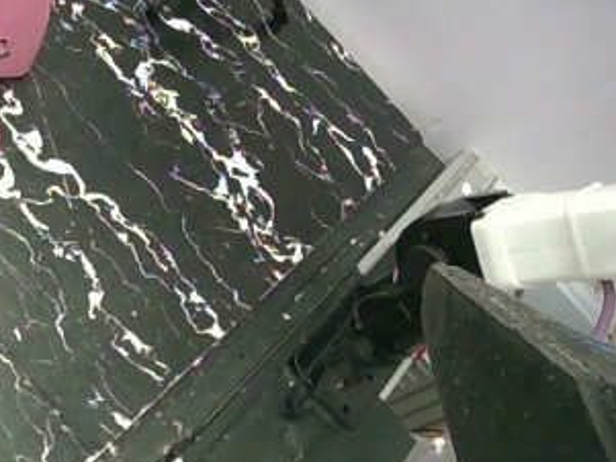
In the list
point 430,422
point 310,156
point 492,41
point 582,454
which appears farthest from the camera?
point 492,41

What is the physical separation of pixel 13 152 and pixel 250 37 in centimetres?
30.3

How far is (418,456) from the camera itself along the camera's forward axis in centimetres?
64.7

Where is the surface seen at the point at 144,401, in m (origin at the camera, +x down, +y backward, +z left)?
(0.112, -0.525, 0.108)

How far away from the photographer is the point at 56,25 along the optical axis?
63.3 cm

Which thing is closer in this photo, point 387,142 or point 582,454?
point 582,454

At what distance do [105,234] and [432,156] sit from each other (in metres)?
0.417

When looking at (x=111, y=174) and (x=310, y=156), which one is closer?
(x=111, y=174)

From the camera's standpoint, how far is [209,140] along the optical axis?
2.217ft

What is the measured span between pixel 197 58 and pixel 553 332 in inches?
25.17

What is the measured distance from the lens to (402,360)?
67.8 centimetres

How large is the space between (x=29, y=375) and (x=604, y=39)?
586mm

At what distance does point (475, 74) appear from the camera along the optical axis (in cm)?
83.9

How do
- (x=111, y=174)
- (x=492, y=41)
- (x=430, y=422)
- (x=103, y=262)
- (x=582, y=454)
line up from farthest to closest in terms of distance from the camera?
(x=492, y=41) → (x=430, y=422) → (x=111, y=174) → (x=103, y=262) → (x=582, y=454)

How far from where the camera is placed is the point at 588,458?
0.096m

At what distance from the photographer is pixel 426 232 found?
58.9 cm

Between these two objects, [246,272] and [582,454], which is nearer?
[582,454]

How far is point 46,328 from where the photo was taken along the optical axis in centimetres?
50.6

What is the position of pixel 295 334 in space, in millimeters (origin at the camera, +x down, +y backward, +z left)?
(80, -637, 11)

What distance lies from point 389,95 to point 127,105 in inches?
13.15

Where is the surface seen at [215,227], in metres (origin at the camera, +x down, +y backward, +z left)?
(-0.003, -0.633, 0.074)

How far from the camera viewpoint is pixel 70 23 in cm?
64.4
